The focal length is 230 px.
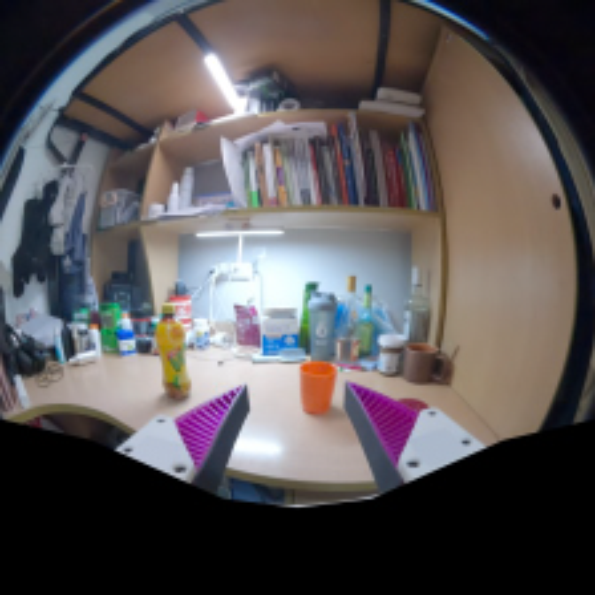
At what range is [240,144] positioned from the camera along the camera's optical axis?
2.083 ft

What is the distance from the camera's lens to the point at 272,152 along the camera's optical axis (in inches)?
24.58

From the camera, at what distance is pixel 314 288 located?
0.81 metres

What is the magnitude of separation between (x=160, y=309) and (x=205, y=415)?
90.1 cm

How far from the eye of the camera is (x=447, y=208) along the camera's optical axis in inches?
20.87

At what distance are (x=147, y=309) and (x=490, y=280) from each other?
109.0 centimetres

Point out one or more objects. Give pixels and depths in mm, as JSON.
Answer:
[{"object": "pale wooden desk", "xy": [293, 439], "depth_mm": 344}, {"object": "small orange plastic cup", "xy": [320, 386], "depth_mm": 419}]

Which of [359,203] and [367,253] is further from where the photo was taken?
[367,253]

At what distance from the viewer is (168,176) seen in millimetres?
765

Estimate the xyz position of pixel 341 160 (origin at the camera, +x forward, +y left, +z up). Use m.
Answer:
(0.601, -0.127, 0.404)

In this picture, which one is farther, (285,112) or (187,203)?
(187,203)

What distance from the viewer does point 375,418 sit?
101mm

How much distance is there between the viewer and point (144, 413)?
1.130 ft

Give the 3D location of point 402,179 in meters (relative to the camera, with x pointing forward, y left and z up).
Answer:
(0.614, -0.327, 0.369)

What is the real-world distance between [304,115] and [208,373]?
85.3 cm

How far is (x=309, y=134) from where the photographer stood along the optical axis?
60.9 cm

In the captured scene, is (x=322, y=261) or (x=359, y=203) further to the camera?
(x=322, y=261)

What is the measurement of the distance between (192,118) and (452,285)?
1091 millimetres
